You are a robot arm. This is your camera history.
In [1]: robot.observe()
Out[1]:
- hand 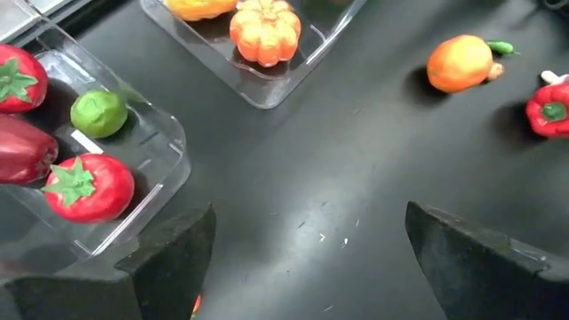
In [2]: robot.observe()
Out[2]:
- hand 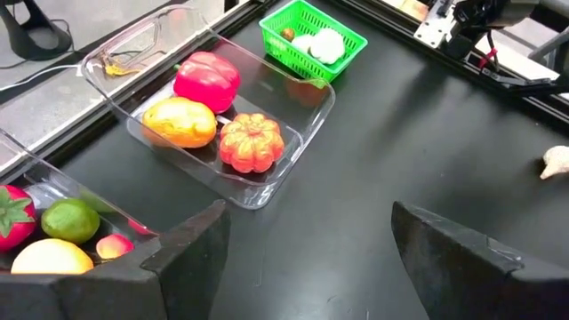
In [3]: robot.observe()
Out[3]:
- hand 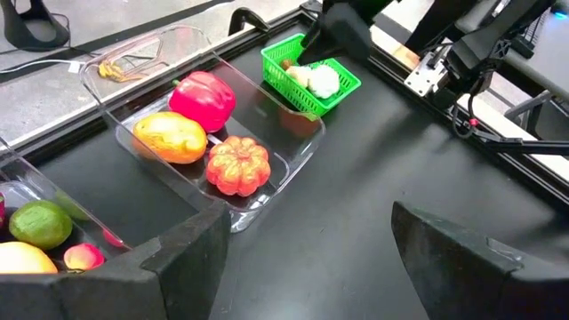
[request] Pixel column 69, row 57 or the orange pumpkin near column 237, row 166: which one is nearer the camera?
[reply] orange pumpkin near column 237, row 166
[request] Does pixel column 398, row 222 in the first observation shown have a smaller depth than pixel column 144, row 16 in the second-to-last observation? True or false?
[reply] true
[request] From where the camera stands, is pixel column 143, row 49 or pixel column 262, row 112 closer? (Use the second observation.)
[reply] pixel column 143, row 49
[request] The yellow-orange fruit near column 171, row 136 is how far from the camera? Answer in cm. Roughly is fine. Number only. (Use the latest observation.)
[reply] 35
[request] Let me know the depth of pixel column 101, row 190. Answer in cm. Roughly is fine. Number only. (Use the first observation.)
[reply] 26
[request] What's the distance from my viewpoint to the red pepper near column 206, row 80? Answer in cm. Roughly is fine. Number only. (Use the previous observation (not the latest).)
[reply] 37
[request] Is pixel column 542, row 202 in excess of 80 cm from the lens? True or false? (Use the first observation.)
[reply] false
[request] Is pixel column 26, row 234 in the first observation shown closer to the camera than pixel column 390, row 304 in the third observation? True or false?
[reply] true
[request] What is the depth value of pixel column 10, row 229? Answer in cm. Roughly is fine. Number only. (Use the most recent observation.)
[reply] 27
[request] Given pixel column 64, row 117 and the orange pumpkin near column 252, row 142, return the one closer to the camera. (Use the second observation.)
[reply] orange pumpkin near column 252, row 142
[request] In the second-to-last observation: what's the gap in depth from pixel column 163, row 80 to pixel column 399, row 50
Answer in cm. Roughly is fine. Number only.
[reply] 15
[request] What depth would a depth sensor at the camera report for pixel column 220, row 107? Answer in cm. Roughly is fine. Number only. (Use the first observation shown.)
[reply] 36
